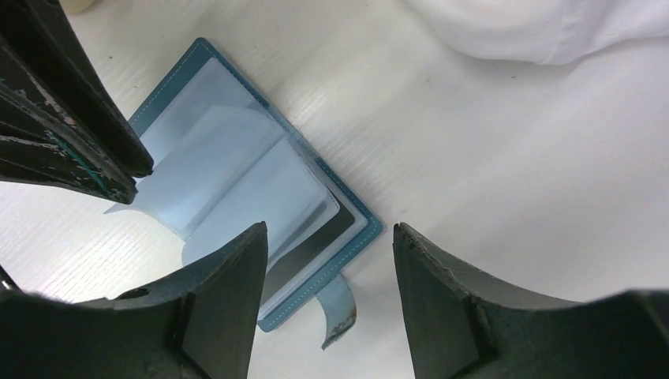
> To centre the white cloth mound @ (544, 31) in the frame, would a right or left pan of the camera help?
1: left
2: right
2: right
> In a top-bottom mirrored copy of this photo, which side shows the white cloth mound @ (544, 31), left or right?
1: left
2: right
2: right
